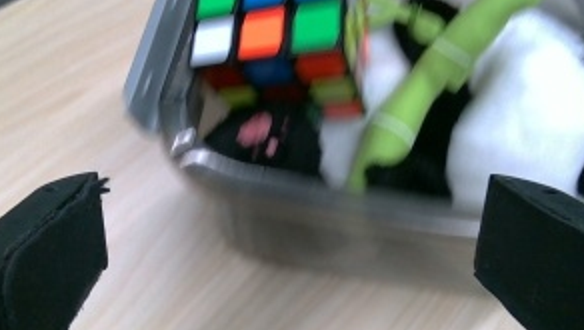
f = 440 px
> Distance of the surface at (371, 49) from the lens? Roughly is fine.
Approx. 20 cm
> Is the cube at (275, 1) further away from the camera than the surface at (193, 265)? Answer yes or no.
No
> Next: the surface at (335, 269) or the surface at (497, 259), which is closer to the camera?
The surface at (497, 259)
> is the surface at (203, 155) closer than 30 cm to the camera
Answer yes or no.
Yes
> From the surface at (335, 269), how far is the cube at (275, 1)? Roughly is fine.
Approx. 16 cm
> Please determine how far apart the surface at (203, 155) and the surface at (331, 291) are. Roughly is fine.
Approx. 15 cm
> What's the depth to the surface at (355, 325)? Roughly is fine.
Approx. 25 cm
